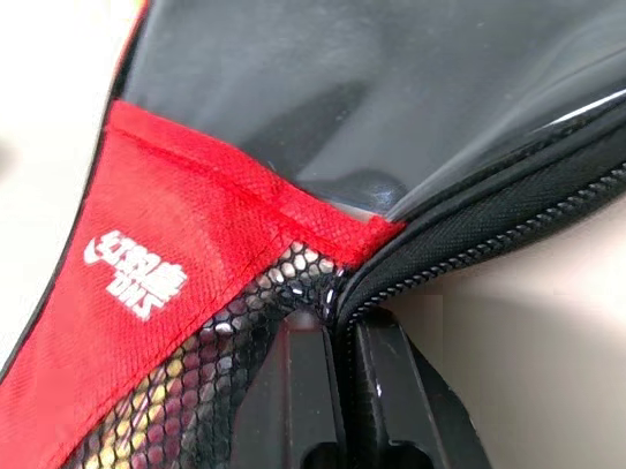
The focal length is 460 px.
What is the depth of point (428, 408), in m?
0.066
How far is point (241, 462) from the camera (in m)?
0.060
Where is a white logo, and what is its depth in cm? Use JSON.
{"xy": [145, 282], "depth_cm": 11.2}
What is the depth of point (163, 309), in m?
0.106
